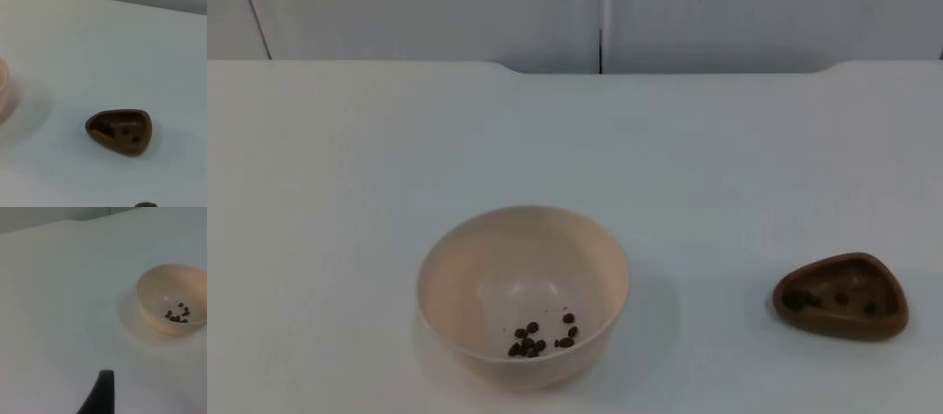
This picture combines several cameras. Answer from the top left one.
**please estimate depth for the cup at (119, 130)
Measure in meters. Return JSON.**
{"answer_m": 0.487}

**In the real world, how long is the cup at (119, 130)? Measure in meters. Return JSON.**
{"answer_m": 0.088}

